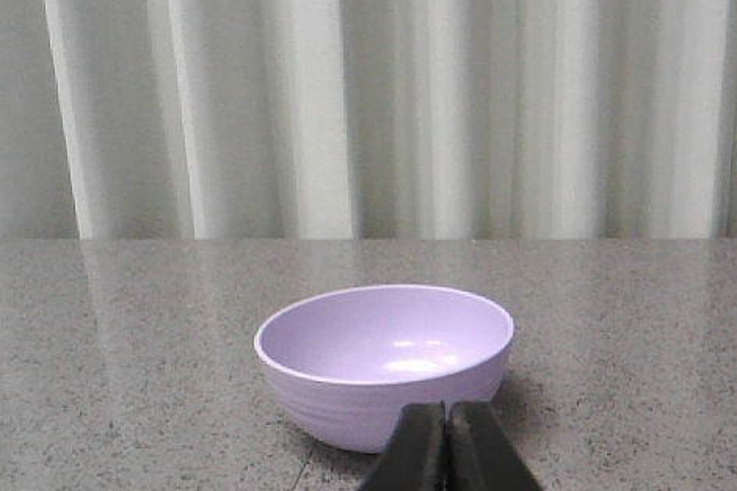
(1) I want to know the distance between the gripper fingertips and the bowl. Give it in meters.
Solution: Around 0.337 m.
